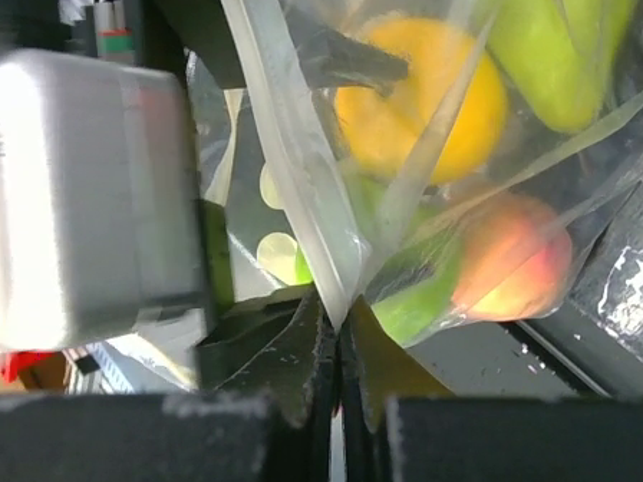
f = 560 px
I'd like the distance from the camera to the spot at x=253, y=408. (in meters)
0.038 meters
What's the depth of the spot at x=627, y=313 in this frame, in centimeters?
30.5 centimeters
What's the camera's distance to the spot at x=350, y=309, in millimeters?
118 millimeters
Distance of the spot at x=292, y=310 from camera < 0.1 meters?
No
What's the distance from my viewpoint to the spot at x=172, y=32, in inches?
6.1 inches
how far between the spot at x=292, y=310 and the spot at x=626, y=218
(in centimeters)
22.4 centimeters
